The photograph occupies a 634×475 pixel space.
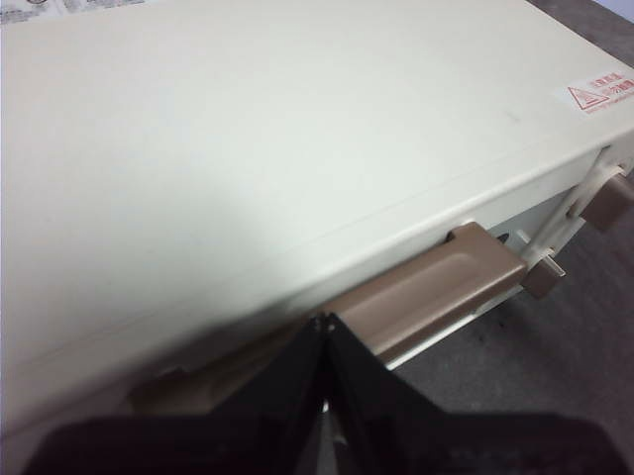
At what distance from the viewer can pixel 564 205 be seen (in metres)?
0.234

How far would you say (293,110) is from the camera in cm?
18.7

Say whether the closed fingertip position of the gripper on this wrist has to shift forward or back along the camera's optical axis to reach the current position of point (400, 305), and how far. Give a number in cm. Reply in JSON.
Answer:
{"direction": "forward", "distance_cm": 2.7}

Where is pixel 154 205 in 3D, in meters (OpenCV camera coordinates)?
(-0.057, -0.011, 0.151)

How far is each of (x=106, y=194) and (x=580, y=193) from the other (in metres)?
0.218

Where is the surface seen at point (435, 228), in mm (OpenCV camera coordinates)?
(40, -4, 164)

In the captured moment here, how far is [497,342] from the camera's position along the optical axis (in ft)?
1.184

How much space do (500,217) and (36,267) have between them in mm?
171

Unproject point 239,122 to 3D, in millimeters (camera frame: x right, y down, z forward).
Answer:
(-34, -46, 179)

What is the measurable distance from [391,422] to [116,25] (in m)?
0.219

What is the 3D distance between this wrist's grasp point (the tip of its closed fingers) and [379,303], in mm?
34

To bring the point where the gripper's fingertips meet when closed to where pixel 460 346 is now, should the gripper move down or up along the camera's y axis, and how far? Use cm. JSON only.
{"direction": "down", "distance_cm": 5.6}

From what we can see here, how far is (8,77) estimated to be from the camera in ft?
0.585

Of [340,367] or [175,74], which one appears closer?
[340,367]

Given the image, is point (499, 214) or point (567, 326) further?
point (567, 326)

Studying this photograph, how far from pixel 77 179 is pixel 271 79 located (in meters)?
0.090

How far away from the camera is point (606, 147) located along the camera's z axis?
0.203 metres

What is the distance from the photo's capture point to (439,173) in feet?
0.570

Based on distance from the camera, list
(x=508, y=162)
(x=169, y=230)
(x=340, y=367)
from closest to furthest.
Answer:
1. (x=340, y=367)
2. (x=169, y=230)
3. (x=508, y=162)

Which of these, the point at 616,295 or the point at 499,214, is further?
the point at 616,295

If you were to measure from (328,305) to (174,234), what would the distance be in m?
0.055

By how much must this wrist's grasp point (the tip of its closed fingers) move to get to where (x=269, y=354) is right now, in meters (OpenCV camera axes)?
(-0.018, 0.006, 0.014)

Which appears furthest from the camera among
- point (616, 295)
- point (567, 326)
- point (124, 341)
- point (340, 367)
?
point (616, 295)

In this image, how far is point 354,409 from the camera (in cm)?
8.1

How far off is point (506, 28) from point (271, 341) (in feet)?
0.702

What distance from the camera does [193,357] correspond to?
132mm

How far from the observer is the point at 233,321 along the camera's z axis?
13.3 cm
